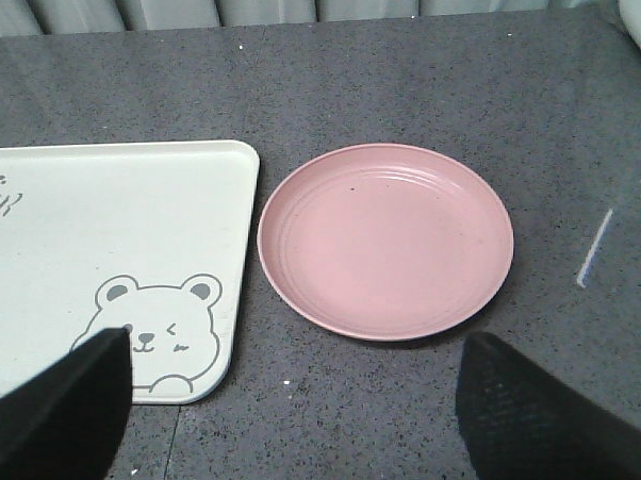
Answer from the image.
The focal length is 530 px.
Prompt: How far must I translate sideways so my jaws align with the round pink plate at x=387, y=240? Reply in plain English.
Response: Looks like 7.7 cm right.

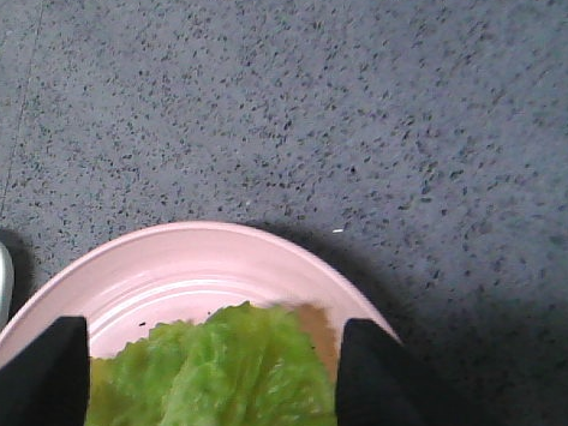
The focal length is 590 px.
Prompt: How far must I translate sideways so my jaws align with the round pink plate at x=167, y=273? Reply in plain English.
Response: Looks like 1.9 cm left.

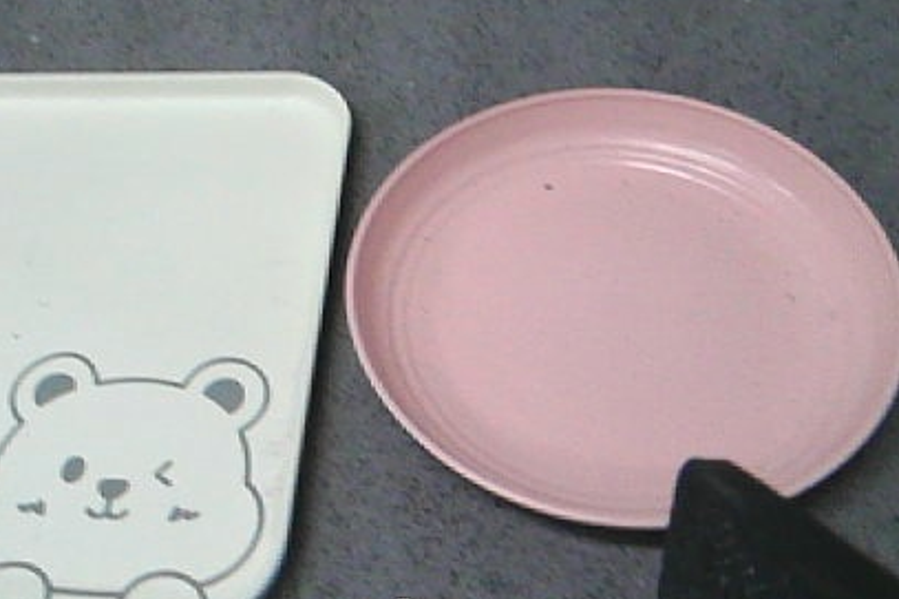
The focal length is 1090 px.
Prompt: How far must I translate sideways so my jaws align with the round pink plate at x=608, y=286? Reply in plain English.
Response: Looks like 11.2 cm right.

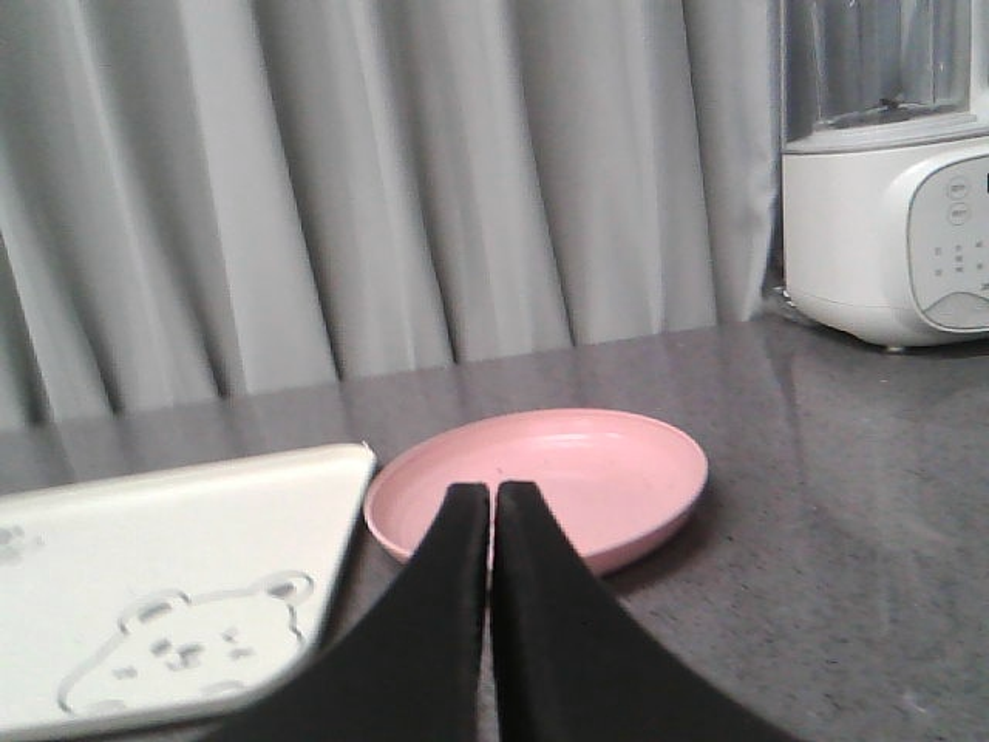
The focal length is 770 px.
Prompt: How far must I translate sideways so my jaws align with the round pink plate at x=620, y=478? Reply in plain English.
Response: Looks like 8.3 cm right.

